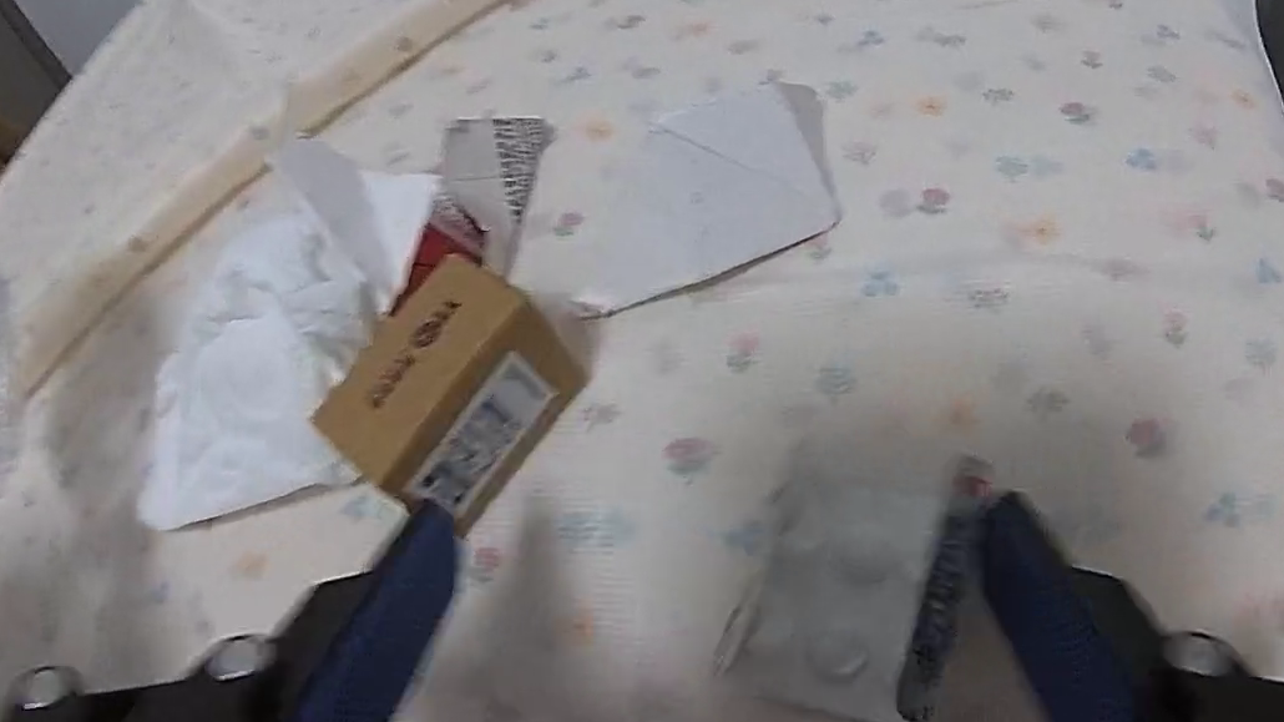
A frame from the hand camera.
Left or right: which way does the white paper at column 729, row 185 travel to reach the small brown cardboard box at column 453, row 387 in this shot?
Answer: Left.
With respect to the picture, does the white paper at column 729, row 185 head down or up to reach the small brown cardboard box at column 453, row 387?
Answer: Down.
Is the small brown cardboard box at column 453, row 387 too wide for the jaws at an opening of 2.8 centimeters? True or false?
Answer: True.
